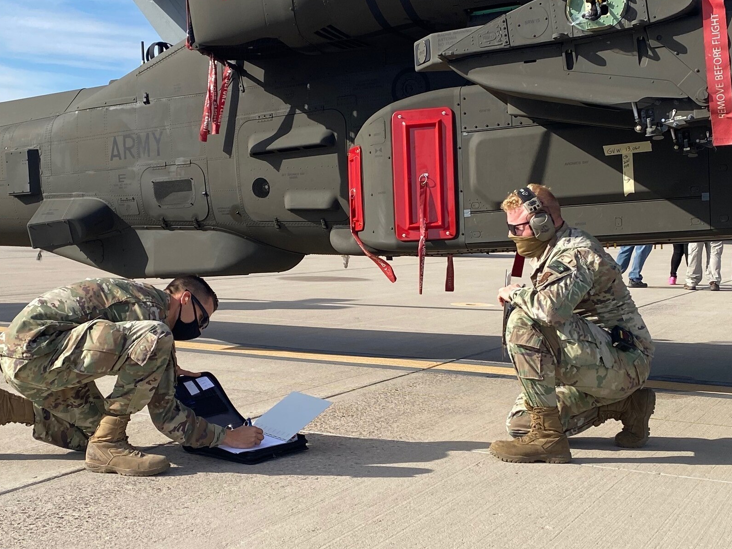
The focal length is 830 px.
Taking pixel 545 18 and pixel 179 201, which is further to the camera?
pixel 179 201

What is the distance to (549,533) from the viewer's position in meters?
3.08

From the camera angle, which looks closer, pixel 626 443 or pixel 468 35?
pixel 626 443

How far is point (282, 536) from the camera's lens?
308 centimetres

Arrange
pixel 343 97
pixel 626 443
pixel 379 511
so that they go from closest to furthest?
1. pixel 379 511
2. pixel 626 443
3. pixel 343 97

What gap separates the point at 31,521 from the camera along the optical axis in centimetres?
327

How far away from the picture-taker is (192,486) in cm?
369

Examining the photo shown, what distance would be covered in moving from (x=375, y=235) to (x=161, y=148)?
2.36m

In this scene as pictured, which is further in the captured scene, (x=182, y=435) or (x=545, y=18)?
(x=545, y=18)

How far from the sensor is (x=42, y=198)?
790 centimetres

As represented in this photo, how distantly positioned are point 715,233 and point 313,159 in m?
2.97

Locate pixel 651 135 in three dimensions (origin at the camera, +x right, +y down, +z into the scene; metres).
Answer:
(1.64, -0.80, 4.84)

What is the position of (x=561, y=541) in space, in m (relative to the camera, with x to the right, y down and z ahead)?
(0.71, 0.97, 3.00)

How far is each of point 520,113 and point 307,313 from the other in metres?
6.00

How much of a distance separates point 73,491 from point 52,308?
869 millimetres

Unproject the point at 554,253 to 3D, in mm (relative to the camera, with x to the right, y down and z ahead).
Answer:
(893, -98, 3973)

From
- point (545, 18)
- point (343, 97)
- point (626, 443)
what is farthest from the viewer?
point (343, 97)

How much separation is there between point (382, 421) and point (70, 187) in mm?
4339

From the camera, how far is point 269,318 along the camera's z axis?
34.3 feet

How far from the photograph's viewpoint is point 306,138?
6.53m

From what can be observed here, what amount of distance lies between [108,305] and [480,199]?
2737mm

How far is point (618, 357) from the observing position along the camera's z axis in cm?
403

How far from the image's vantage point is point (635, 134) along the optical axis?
532cm
